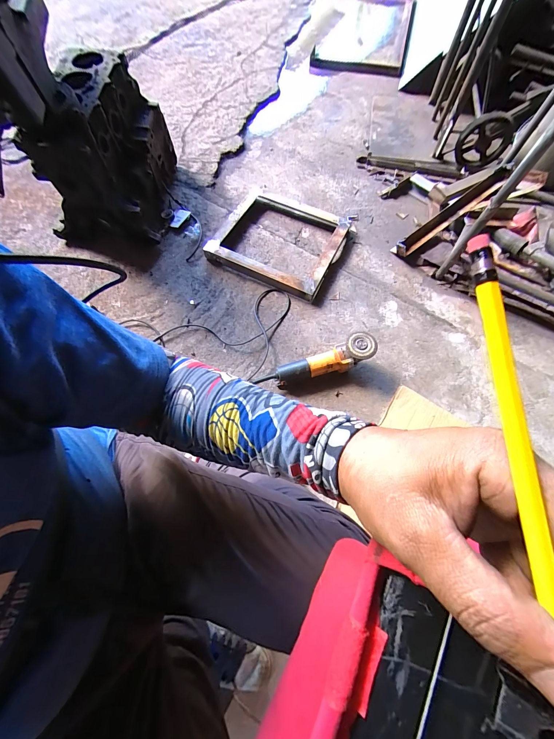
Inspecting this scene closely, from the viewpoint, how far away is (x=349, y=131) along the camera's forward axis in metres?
1.278

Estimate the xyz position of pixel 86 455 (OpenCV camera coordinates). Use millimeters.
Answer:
(-217, 98, 322)

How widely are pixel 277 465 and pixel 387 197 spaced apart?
1251 mm

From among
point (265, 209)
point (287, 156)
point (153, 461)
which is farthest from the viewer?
point (287, 156)

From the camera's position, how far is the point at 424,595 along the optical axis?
20.1cm

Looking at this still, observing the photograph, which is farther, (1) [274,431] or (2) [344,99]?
(2) [344,99]

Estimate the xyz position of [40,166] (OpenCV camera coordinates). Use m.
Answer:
(-0.654, -0.562, 0.783)

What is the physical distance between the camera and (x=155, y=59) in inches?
67.93

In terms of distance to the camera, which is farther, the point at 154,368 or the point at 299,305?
the point at 299,305

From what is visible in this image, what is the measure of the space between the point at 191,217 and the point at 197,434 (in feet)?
3.529

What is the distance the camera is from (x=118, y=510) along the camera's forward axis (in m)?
0.311

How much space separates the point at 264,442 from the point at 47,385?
0.476 ft

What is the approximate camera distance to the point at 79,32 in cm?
174.3

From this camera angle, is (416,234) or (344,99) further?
(344,99)

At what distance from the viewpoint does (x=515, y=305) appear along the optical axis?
90.4 cm

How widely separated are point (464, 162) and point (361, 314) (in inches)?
36.01

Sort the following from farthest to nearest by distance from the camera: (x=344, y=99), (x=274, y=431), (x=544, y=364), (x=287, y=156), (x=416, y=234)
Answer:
(x=344, y=99)
(x=287, y=156)
(x=416, y=234)
(x=544, y=364)
(x=274, y=431)

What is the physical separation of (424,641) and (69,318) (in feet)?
1.085

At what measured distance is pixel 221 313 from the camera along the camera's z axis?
0.906 meters

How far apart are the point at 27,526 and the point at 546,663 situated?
0.908 ft

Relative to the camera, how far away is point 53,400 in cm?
19.0

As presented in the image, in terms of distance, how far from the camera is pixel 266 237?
103.1 centimetres

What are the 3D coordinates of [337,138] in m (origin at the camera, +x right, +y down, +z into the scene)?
(0.272, -1.036, 1.270)
